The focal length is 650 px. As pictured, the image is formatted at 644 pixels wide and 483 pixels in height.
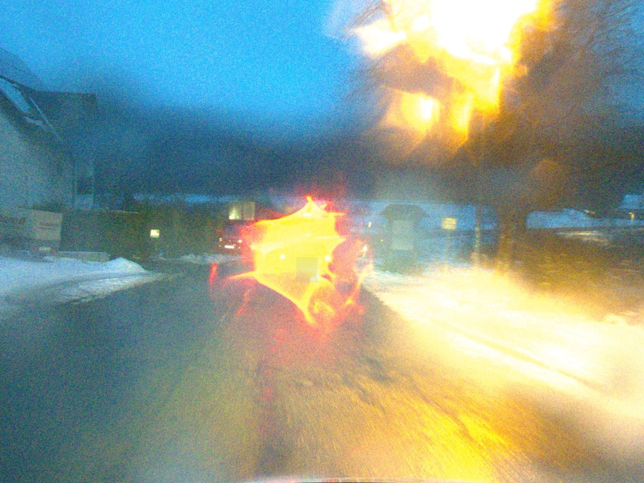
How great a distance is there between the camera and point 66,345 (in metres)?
9.14

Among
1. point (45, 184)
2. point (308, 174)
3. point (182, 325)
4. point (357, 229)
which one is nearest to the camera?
point (182, 325)

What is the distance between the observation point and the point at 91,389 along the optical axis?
22.2ft

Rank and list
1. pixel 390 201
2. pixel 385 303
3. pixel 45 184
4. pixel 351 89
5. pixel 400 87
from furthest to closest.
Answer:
1. pixel 45 184
2. pixel 390 201
3. pixel 351 89
4. pixel 400 87
5. pixel 385 303

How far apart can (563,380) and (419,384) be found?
65.5 inches

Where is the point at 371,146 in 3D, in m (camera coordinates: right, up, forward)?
(1.43, 2.61, 18.72)

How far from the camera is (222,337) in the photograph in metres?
10.1

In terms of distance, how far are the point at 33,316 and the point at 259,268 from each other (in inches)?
275

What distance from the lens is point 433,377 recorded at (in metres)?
7.44

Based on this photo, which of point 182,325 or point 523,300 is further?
point 523,300

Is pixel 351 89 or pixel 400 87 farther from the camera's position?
pixel 351 89

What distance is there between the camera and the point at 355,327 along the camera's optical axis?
37.4 ft

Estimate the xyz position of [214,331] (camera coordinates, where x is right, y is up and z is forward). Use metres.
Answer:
(-1.75, -1.40, 10.63)

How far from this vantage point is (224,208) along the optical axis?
47271 millimetres

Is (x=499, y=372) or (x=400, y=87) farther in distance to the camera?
(x=400, y=87)

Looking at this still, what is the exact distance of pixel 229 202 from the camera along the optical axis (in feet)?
155

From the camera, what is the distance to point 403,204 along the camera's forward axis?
1103 inches

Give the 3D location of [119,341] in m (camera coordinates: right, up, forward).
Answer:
(-2.96, -1.39, 9.61)

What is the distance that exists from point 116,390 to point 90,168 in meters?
34.6

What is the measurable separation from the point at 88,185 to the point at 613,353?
35.6m

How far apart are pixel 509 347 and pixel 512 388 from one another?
1.94 m

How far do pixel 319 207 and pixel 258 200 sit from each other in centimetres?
2176

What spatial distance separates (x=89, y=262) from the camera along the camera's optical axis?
22478 millimetres
